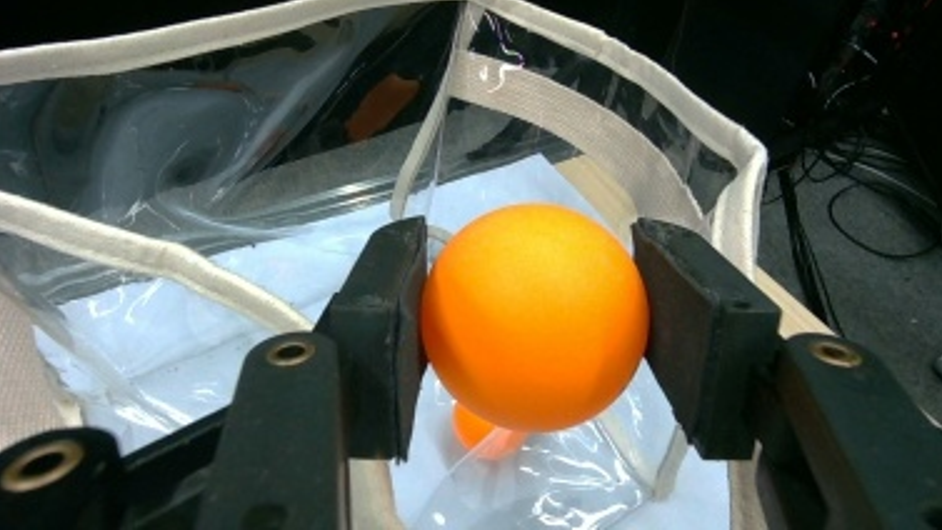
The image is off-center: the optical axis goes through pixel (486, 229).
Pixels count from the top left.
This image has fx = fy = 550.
**Output the position of the orange ball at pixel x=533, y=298 relative to the camera: x, y, z in millimetres, axes x forward, y left, z up.**
(86, -7, -11)

